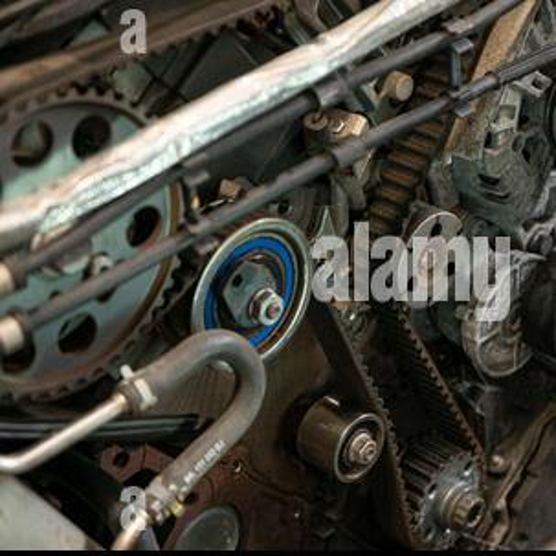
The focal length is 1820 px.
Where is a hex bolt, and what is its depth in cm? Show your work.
Pixel: (461, 507)
Edges: (452, 529), (472, 487)
Span in the image = √((472 - 452)² + (529 - 487)²) = 47 px
True span ≈ 2.9 cm
Distance = focal length × true span / span in the image = 1820 × 2.9 / 47 = 112.3 cm
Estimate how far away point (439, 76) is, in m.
1.06
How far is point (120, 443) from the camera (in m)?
1.00
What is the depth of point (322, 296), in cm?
103.2
